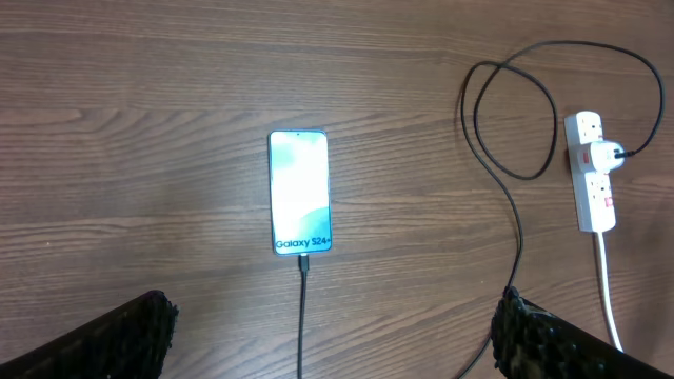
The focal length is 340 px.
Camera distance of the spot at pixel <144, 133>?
0.400 meters
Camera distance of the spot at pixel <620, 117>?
0.650 meters
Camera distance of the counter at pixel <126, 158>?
0.392 meters
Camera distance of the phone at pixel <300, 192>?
0.444 meters
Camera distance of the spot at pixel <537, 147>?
0.581 meters
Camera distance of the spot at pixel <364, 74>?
0.493 meters
